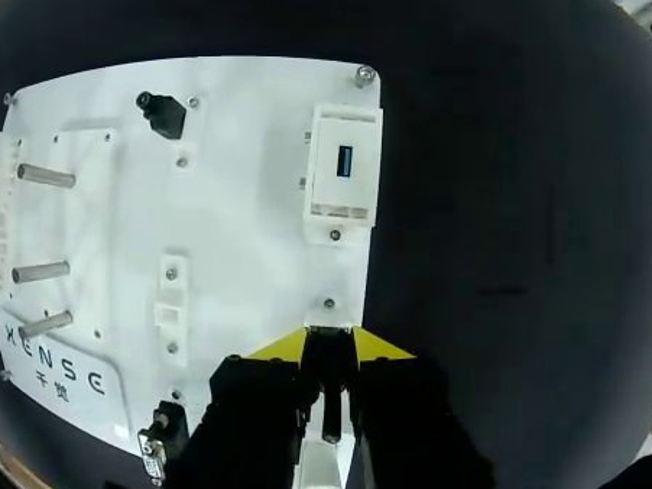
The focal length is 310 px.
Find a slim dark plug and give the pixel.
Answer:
(328, 401)

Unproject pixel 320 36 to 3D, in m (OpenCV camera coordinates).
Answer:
(-0.005, -0.111, 0.137)

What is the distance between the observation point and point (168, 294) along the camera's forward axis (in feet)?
0.447

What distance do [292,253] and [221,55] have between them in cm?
11.4

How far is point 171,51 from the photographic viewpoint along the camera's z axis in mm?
135

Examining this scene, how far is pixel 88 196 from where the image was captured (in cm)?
13.1

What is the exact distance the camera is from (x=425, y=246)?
14.5cm

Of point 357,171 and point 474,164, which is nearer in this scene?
point 357,171

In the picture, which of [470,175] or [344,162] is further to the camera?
[470,175]

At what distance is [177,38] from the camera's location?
0.443 ft

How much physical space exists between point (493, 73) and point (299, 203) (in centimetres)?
13.7

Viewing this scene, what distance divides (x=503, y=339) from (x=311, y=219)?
129 mm

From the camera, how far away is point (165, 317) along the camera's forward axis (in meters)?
0.137

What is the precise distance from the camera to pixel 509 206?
144 millimetres

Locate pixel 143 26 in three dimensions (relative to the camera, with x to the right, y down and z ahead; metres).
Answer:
(-0.122, -0.137, 0.134)

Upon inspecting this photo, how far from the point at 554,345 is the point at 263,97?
8.84 inches

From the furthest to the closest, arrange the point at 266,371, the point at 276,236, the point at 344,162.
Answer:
the point at 276,236 > the point at 344,162 > the point at 266,371

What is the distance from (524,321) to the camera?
14.8cm
